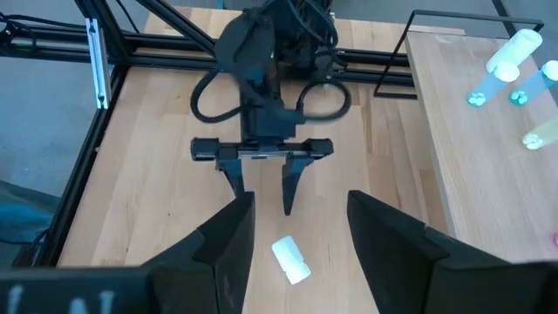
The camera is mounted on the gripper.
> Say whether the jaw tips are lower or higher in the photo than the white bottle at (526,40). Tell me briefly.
In the photo, the jaw tips appear lower than the white bottle at (526,40).
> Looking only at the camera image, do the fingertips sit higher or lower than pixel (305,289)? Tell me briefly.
In the camera image, the fingertips appear higher than pixel (305,289).
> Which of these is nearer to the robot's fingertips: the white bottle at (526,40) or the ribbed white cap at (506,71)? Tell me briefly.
Pretty sure it's the ribbed white cap.
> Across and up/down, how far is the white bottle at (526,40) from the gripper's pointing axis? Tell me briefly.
Shift 319 mm to the right and 69 mm up.
